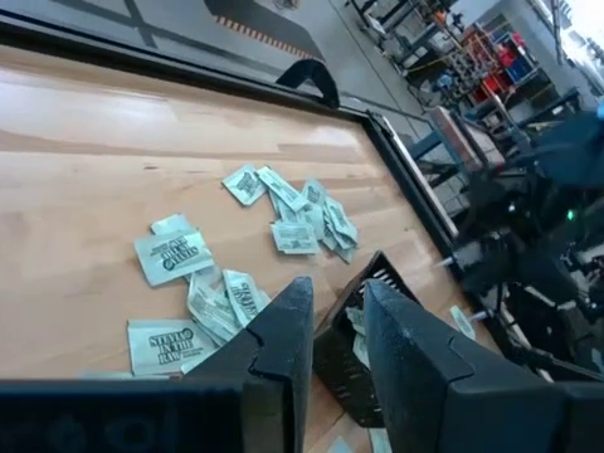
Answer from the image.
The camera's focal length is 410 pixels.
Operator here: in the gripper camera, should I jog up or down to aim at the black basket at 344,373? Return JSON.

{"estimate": "down"}

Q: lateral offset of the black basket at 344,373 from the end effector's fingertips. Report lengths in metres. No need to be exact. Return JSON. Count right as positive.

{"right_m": 0.02}

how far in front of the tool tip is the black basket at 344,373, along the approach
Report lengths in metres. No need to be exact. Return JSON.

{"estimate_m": 0.18}

